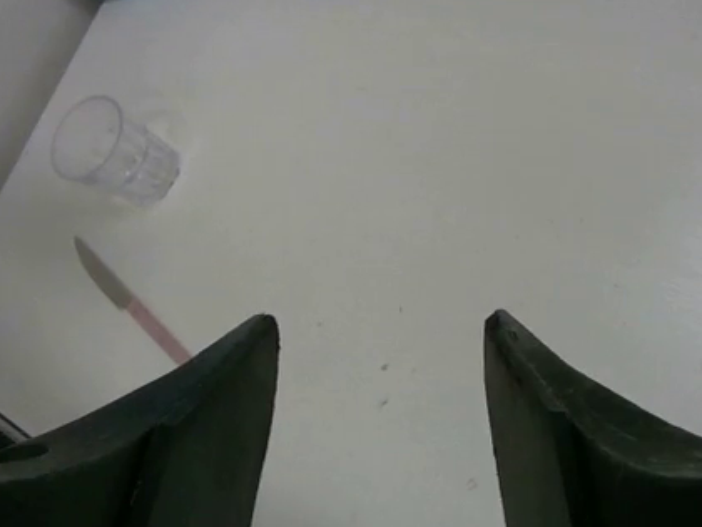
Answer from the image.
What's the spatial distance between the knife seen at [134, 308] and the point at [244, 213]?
5.6 in
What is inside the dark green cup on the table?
The cup isn't dark green; it is clear, and it looks empty.
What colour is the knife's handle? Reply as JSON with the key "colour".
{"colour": "pink"}
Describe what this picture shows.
A clear cup and a small knife lie on the left of a white surface, with two dark gripper fingers reaching in from the bottom of the view.
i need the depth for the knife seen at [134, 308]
25.4 in
